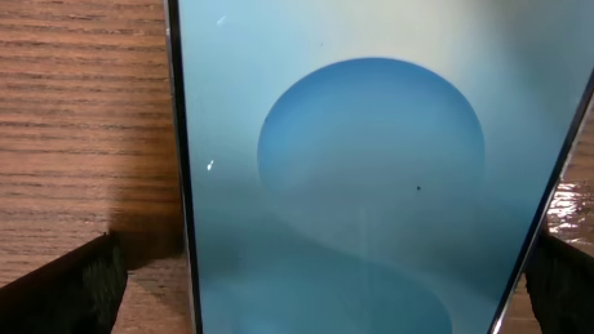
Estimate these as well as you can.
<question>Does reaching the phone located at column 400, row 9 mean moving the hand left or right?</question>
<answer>Right!</answer>
